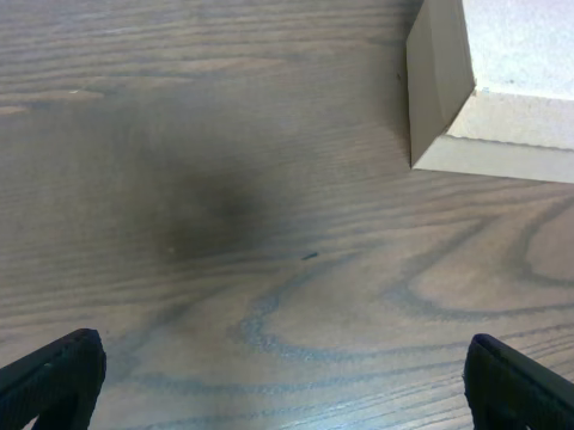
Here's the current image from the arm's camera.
need to line up on the box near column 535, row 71, how much each way
[cm]
Answer: right: 14.6, then up: 5.0
camera to the box distance pls
[cm]
Answer: 22.0
